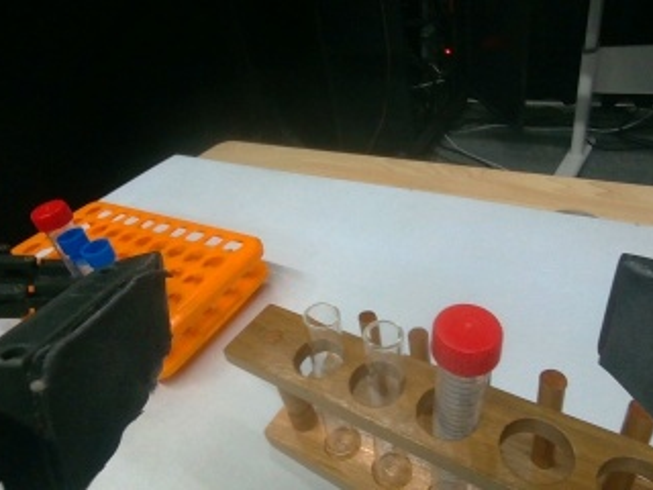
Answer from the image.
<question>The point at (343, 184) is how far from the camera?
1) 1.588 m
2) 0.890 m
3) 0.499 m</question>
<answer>3) 0.499 m</answer>
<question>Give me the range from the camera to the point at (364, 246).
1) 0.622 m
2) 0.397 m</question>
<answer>2) 0.397 m</answer>
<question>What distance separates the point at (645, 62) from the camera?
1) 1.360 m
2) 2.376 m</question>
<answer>1) 1.360 m</answer>
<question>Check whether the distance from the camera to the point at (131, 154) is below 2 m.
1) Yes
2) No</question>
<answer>1) Yes</answer>
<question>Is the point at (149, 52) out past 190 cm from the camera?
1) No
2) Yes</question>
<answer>1) No</answer>
